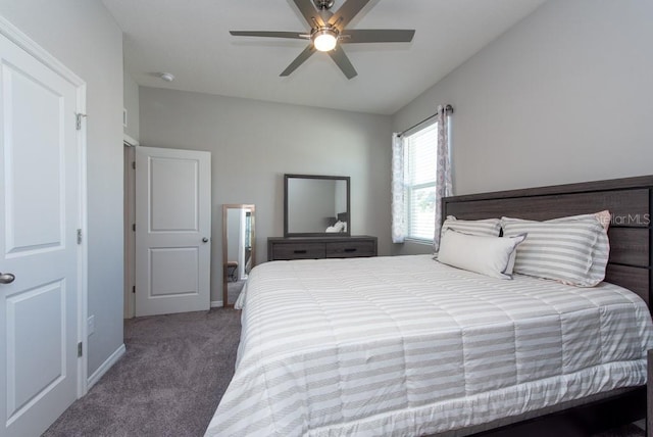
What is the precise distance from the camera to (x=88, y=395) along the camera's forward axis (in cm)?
178

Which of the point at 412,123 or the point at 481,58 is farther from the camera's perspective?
the point at 412,123

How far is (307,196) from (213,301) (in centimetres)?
189

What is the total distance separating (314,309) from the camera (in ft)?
3.81

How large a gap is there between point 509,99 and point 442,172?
0.88 m

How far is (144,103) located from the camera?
3346 mm

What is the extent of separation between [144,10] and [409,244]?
3.71 meters

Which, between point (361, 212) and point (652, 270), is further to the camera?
point (361, 212)

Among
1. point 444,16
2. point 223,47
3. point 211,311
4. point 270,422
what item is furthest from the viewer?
point 211,311

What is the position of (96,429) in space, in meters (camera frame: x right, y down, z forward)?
(-1.27, 1.16, 1.50)

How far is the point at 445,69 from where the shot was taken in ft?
9.66

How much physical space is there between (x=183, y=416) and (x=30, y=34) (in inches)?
86.7

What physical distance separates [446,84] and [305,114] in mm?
1847

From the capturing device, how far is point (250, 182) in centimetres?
373

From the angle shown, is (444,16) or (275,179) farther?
(275,179)

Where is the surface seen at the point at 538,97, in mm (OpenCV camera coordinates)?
(1649, -942, 2121)

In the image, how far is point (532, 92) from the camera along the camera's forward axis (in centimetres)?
216

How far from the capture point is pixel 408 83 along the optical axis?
3.25 m

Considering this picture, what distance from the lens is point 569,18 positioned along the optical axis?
1888 millimetres

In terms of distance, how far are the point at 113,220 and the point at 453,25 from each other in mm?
3194

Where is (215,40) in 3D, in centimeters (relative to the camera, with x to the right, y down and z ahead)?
(-100, -160, 245)

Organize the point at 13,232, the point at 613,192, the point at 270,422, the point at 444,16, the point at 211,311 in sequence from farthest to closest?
the point at 211,311 > the point at 444,16 > the point at 613,192 > the point at 13,232 > the point at 270,422

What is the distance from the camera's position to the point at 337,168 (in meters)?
4.04
